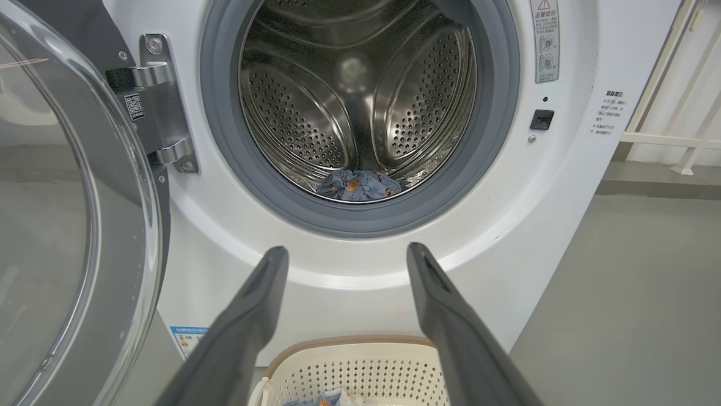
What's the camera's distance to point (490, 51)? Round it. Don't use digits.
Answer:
Thirty centimetres
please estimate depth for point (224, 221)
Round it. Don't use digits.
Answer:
Thirty-eight centimetres
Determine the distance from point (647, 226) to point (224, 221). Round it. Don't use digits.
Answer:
One hundred thirty-three centimetres
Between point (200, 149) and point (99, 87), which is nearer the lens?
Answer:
Point (99, 87)
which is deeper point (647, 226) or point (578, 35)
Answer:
Point (647, 226)
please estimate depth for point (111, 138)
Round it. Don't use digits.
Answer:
Sixteen centimetres
